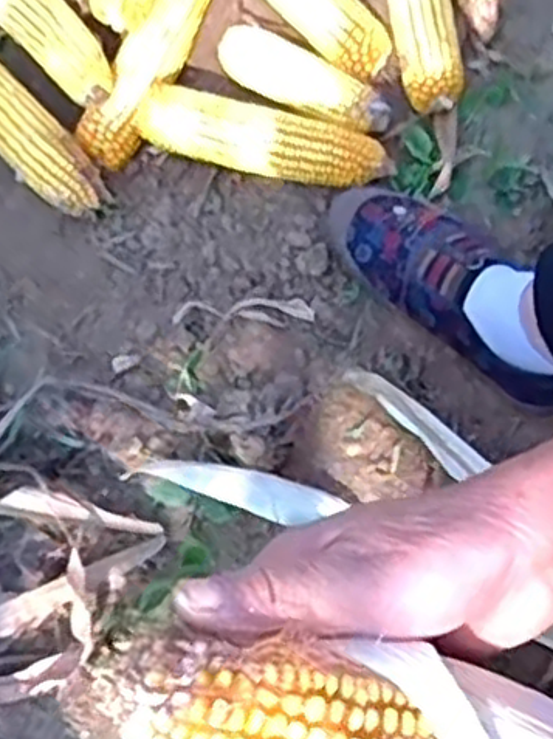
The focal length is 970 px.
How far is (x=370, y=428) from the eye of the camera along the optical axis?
78.3 centimetres

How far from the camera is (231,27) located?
861 millimetres

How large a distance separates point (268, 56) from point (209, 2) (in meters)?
0.089

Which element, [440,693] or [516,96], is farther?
[516,96]

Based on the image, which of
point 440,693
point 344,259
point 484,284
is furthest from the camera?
point 344,259

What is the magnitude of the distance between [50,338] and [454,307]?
1.113 feet

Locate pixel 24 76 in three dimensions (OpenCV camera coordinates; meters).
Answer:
(-0.220, -0.256, 0.895)

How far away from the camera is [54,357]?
835 millimetres

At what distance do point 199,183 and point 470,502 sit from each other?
0.609m

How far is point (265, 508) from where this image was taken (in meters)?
0.737

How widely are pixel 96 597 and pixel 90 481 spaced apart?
0.309 ft

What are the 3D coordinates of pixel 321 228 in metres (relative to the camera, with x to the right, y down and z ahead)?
(0.039, -0.117, 0.822)

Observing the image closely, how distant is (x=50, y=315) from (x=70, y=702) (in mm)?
317

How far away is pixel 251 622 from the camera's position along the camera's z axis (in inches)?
11.12

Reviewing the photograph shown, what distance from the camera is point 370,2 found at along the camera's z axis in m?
0.901

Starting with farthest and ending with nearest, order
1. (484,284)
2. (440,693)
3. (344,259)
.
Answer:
(344,259), (484,284), (440,693)

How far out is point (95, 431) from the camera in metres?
0.805

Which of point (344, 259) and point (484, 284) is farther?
point (344, 259)

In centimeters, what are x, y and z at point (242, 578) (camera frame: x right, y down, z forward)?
(-1.0, 6.3, 29.0)

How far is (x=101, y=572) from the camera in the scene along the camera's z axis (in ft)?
2.483

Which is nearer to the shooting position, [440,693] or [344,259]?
[440,693]

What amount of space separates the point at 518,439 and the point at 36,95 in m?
0.513

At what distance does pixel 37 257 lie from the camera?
853 millimetres
